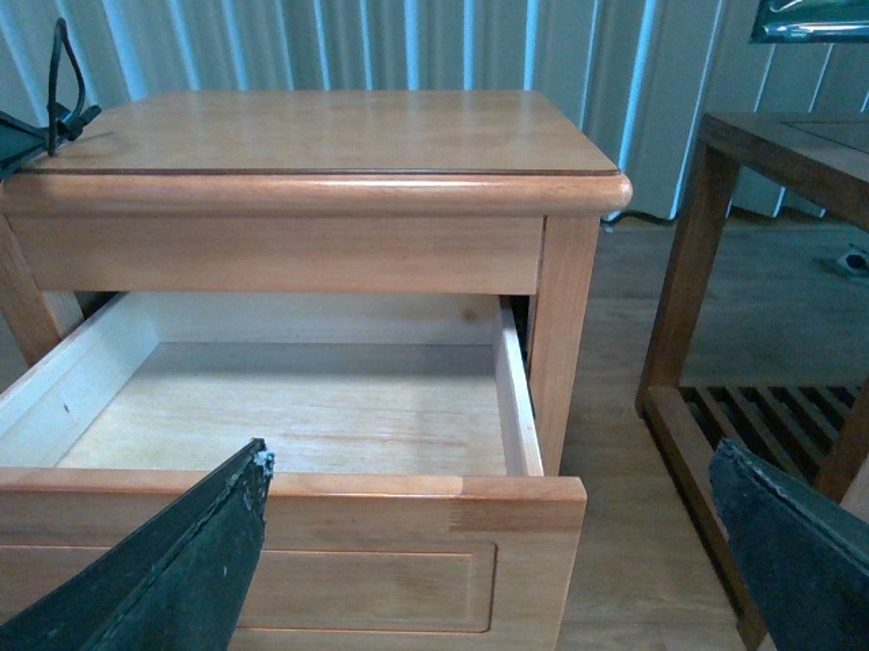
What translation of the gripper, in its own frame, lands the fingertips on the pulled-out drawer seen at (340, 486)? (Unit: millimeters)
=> Left 52mm, then down 115mm, then forward 102mm.
